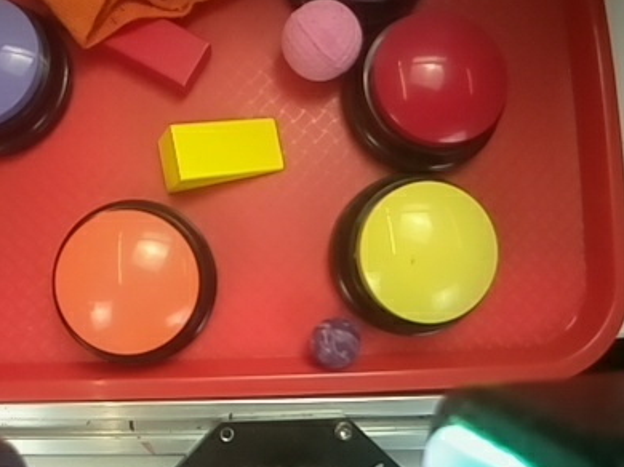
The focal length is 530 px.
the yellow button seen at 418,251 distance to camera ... 10.7 in.
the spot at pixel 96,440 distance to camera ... 10.2 in.
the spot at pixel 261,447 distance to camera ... 10.3 in.
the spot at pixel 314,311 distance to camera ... 11.5 in.
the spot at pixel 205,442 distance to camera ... 10.1 in.
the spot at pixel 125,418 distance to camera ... 10.4 in.
